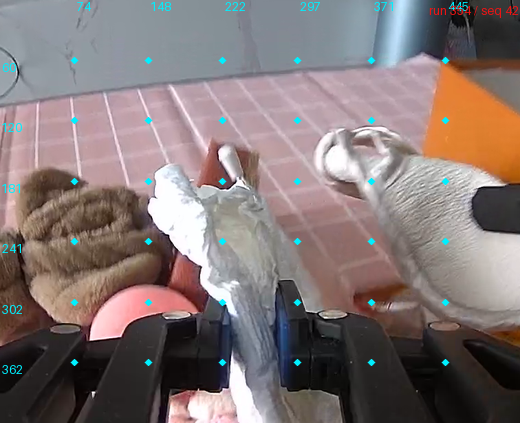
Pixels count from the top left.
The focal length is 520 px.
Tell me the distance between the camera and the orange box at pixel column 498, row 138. Approx. 29.7 centimeters
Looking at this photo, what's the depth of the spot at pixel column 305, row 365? Approx. 9.9 centimeters
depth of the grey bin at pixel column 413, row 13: Approx. 146.9 centimeters
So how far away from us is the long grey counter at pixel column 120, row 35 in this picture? Approx. 140.7 centimeters
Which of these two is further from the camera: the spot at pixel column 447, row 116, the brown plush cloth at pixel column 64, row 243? The spot at pixel column 447, row 116
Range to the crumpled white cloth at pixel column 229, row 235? Approx. 13.4 centimeters
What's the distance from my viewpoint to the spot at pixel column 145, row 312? Approx. 20.8 centimeters
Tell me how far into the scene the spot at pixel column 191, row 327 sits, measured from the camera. Approx. 10.3 centimeters
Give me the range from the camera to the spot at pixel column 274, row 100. Approx. 53.5 centimeters
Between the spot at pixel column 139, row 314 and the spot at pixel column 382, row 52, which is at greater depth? The spot at pixel column 382, row 52
